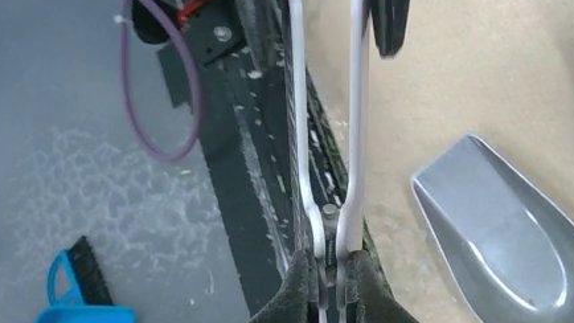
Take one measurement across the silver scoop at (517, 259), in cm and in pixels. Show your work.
Actual size ≈ 8.0 cm
Edges: (465, 299), (570, 220)
Size in pixels = sqrt((570 - 465)^2 + (299 - 220)^2) = 131 px
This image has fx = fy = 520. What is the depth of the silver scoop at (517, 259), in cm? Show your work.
Distance from the camera = focal length * actual size / size in pixels = 520 * 8.0 / 131 = 31.8 cm
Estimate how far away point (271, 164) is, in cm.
44.3
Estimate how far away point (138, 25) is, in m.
0.522
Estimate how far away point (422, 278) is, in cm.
38.1
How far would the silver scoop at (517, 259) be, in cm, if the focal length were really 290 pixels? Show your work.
Distance from the camera = focal length * actual size / size in pixels = 290 * 8.0 / 131 = 17.7 cm
